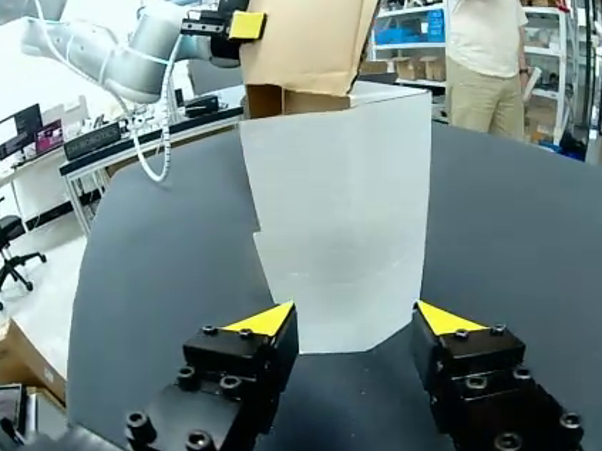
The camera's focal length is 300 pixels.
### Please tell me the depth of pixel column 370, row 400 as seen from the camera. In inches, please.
about 5.2 in

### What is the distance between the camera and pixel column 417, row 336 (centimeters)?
about 10.0 cm

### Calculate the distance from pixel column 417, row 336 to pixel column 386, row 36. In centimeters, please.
about 378.3 cm

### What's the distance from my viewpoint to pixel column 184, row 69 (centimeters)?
about 265.0 cm

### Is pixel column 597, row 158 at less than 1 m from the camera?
no

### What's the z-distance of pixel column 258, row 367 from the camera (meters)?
about 0.079 m

